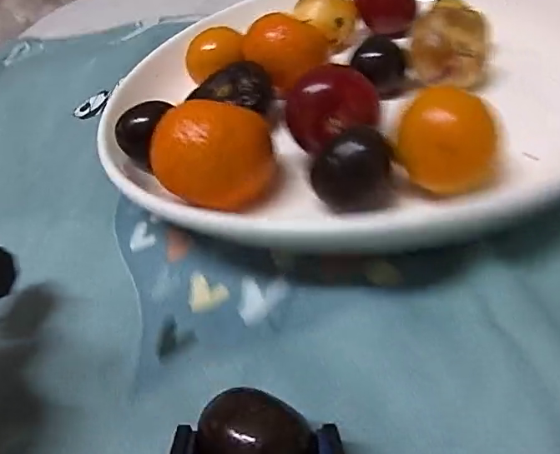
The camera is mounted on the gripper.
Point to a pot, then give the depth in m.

There isn't a pot in this view.

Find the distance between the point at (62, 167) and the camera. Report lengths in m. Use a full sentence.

From the viewpoint of this photo, the point at (62, 167) is 0.285 m away.

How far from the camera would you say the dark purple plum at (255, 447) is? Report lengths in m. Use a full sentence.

By my estimate, the dark purple plum at (255, 447) is 0.104 m from the camera.

